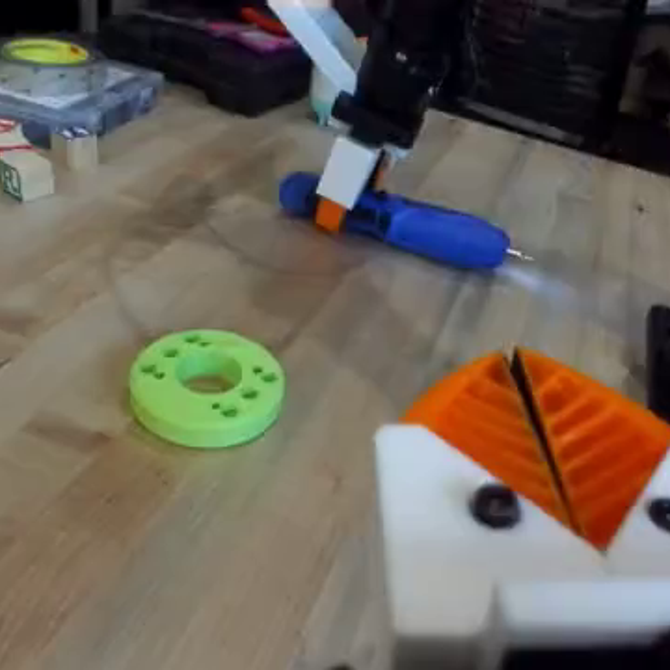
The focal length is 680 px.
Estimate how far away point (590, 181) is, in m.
0.83
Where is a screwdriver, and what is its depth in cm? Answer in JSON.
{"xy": [447, 235], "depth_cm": 57.2}
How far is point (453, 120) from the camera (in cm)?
93.5
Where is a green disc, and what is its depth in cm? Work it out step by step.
Location: (207, 375)
Edge pixels: (131, 388), (283, 388)
Span in the image = 283 - 131 = 152 px
Real span ≈ 8.5 cm
Distance from the camera = focal length * real span / span in the image = 680 * 8.5 / 152 = 38.0 cm
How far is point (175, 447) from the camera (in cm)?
37.0
